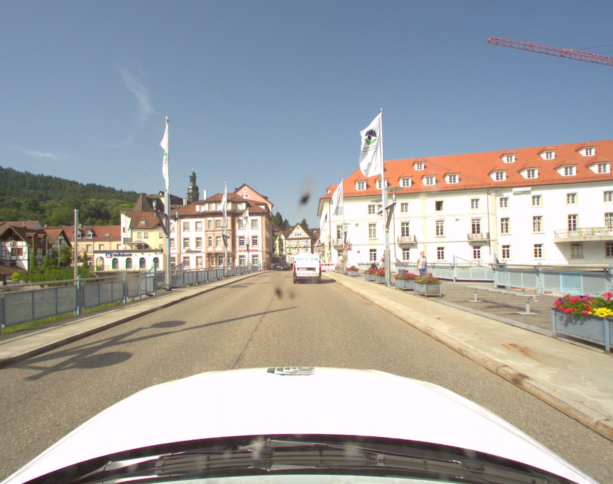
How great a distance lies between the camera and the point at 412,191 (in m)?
41.8

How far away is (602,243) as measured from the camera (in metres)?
38.9

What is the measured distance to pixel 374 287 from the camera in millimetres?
14134

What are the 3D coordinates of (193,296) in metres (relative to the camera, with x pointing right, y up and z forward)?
(-4.87, -2.29, 12.04)

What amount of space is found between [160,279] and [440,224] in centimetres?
3759

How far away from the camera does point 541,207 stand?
40.2 m

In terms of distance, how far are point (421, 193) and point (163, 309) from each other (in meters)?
39.7

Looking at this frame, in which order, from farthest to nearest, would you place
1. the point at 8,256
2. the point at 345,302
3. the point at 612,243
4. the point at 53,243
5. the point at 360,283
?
1. the point at 53,243
2. the point at 8,256
3. the point at 612,243
4. the point at 360,283
5. the point at 345,302

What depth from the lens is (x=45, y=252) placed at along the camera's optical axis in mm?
50675

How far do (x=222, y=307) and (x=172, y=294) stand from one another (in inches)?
178

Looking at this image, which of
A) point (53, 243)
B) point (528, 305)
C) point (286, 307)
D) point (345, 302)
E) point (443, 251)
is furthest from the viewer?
point (53, 243)

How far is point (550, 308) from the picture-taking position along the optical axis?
528cm

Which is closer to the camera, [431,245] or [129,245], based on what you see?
[431,245]

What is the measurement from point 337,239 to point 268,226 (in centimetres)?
1900

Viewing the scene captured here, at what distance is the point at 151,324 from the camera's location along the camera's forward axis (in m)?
6.88

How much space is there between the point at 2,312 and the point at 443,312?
1008cm

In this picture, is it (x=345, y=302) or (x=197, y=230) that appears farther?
(x=197, y=230)

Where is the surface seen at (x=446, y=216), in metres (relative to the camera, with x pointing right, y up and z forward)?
(18.87, 3.36, 41.41)

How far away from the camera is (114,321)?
678cm

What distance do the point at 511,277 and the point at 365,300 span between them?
629cm

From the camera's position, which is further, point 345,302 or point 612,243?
point 612,243

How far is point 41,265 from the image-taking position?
58689mm

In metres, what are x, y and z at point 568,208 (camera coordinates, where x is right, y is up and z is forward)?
(32.88, 4.06, 39.63)
